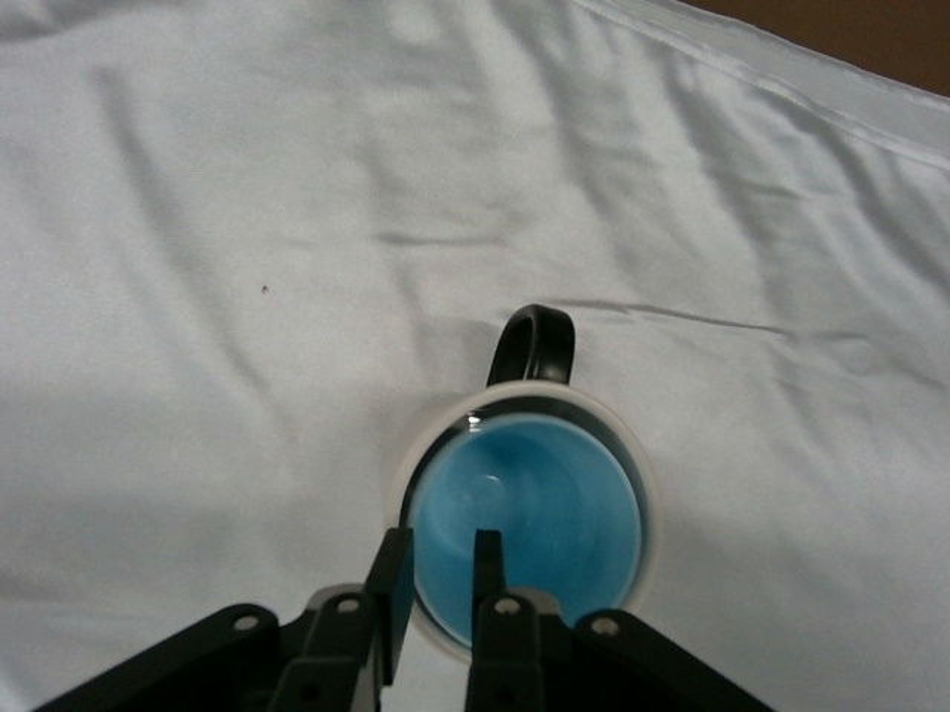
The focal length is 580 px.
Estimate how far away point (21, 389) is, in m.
0.231
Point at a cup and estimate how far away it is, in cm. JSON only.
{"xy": [526, 459], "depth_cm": 22.8}
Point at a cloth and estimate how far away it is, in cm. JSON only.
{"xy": [285, 211], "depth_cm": 25.8}
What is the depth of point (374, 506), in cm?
25.9
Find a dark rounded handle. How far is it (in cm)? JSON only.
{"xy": [536, 344], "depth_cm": 21.3}
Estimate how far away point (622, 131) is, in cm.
29.6
